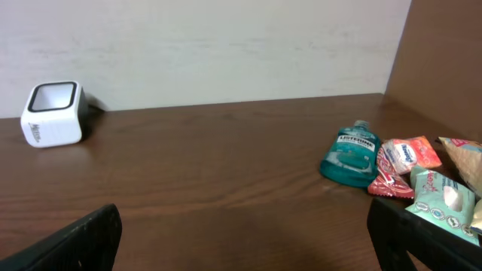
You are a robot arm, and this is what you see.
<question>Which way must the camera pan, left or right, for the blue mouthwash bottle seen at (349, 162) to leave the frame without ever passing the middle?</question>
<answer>Left.</answer>
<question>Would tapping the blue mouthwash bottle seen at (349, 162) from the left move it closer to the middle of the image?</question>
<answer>No.</answer>
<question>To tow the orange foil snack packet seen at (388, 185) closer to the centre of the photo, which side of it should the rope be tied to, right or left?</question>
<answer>Left.</answer>
